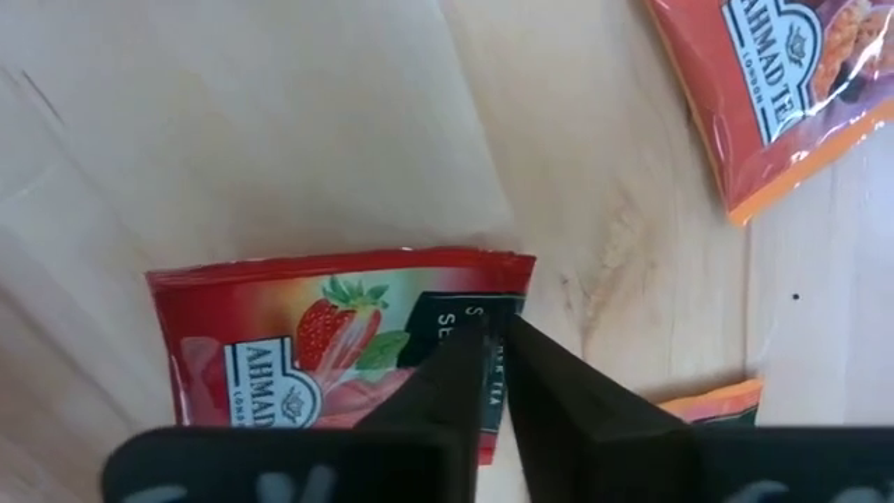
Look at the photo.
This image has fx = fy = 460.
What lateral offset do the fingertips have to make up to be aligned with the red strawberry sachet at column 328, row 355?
Close to 3.5 cm to the left.
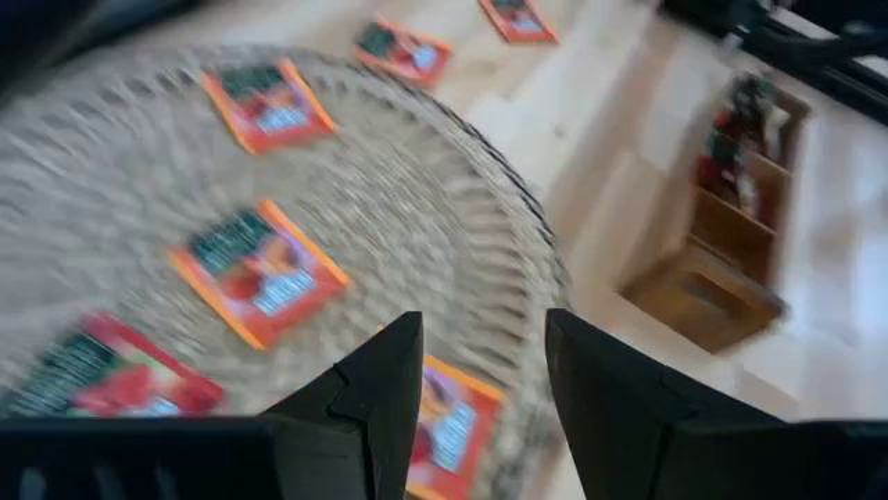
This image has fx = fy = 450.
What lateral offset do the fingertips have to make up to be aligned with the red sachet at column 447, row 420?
Close to 1.0 cm to the left.
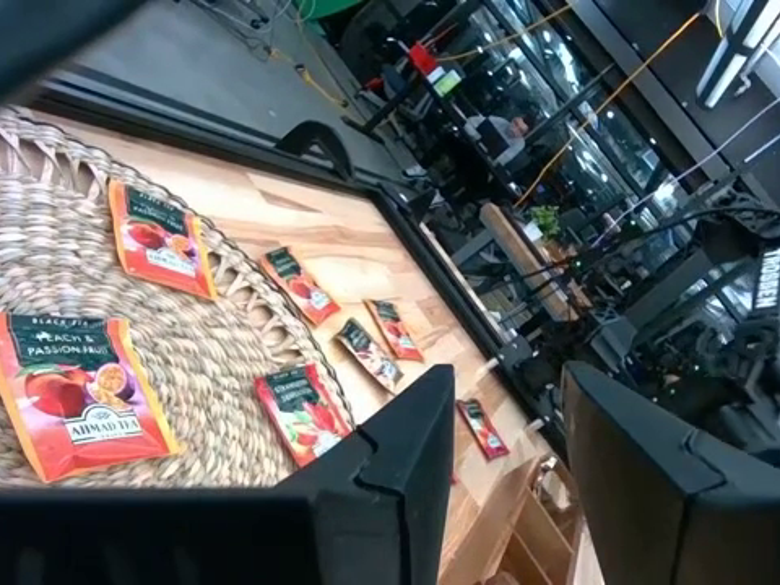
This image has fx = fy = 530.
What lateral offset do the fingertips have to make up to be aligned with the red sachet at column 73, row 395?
Close to 17.5 cm to the left.
